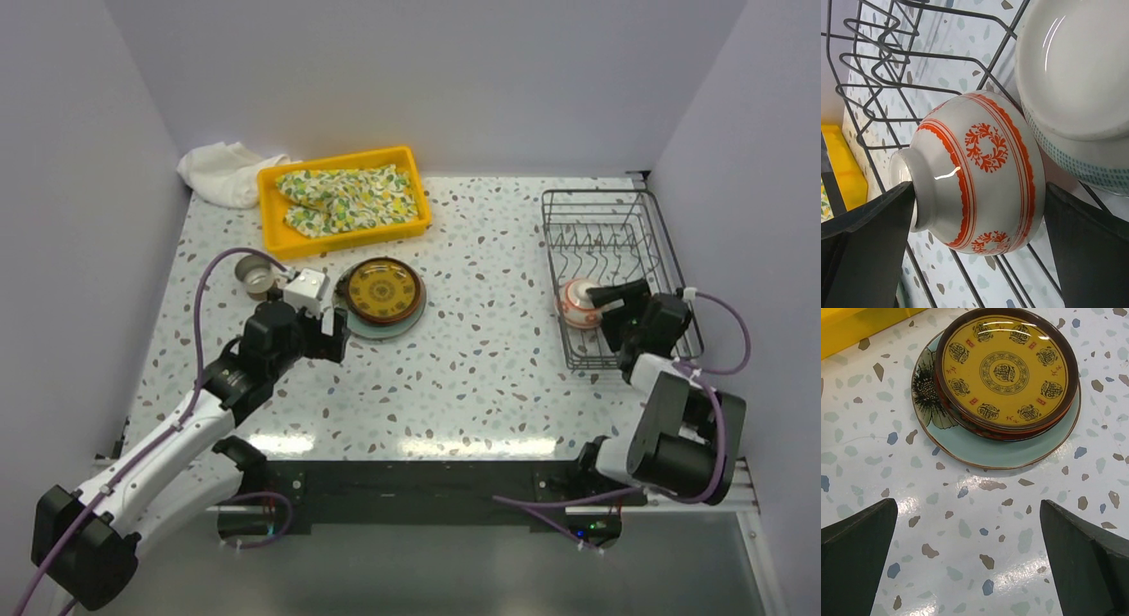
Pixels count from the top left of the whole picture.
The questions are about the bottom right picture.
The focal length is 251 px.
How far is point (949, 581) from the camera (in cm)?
25.8
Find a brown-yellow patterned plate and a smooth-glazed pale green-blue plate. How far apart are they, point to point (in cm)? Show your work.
Brown-yellow patterned plate: at (1003, 369), depth ≈ 27.3 cm
Smooth-glazed pale green-blue plate: at (984, 452), depth ≈ 27.4 cm
Difference across the image ≈ 9.3 cm
Depth difference = 27.4 - 27.3 = 0.1 cm
Total distance = √(difference across the image² + depth difference²) = √(9.3² + 0.1²) = 9.3 cm
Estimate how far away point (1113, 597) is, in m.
0.07
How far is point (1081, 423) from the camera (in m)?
0.31
